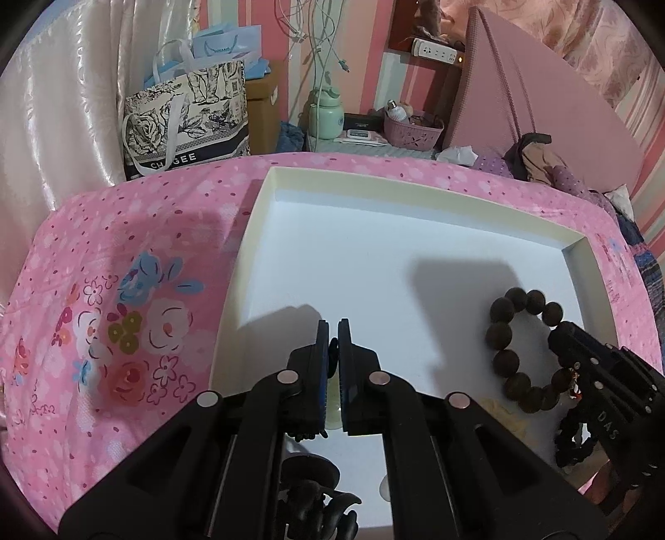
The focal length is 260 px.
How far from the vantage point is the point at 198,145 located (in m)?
0.37

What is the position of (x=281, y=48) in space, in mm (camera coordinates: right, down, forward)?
(-151, -638, 544)

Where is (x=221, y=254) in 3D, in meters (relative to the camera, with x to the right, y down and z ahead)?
(-0.074, -0.007, 0.161)

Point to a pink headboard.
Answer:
[540,83]

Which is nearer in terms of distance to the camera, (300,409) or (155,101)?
(300,409)

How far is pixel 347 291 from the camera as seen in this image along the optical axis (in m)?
0.16

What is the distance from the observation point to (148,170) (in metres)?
0.34

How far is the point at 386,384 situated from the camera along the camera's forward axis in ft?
0.24

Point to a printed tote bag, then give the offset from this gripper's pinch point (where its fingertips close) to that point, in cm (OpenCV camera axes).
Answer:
[187, 121], offset (-24.4, -27.8, 20.2)

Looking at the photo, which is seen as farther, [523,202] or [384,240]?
[523,202]

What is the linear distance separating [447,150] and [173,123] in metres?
0.77

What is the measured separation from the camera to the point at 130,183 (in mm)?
194

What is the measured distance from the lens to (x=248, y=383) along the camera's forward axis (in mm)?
124

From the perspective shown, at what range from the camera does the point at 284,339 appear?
139mm

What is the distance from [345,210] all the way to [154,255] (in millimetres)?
139

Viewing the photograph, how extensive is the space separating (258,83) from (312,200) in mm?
447

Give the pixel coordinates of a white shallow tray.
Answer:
[416,183]

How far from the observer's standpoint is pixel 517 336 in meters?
0.15

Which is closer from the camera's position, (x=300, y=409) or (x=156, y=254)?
(x=300, y=409)

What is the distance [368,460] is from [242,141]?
20.67 inches
